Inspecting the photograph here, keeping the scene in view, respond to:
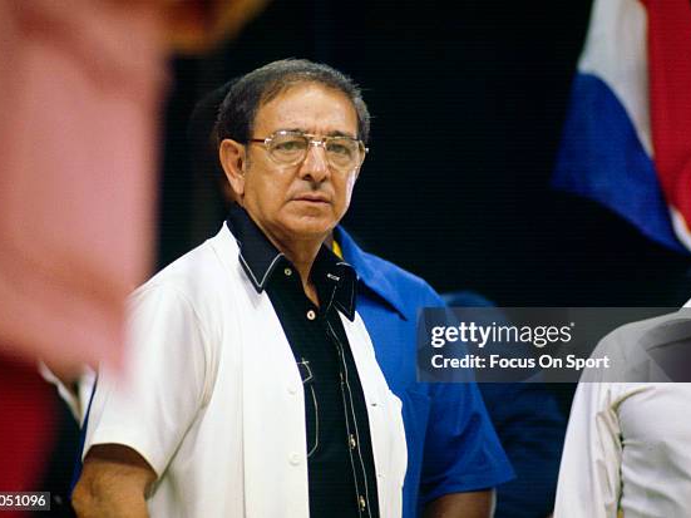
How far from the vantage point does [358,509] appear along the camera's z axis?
185 inches

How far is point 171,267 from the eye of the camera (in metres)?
4.92

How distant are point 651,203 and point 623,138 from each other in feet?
0.56

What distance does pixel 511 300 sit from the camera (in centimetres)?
522

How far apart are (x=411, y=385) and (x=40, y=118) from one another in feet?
3.27

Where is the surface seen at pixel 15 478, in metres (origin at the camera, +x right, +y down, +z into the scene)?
(-0.72, 0.48, 4.97)

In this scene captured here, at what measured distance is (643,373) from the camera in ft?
16.7

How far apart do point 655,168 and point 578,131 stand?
212 mm

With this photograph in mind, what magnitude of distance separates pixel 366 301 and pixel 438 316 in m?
0.18

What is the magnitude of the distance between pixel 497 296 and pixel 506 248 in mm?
128

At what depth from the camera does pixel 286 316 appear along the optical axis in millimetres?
4828

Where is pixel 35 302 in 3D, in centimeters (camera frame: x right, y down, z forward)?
(-66, 9, 488)

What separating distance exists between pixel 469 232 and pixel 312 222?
613mm

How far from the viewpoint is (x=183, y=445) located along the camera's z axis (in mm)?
4578

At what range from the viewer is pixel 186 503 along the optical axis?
4.55m

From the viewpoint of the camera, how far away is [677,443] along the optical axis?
4.92 m

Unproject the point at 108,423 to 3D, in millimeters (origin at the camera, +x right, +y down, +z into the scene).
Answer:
(-469, 325, 4520)

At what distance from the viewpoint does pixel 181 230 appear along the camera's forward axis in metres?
5.08
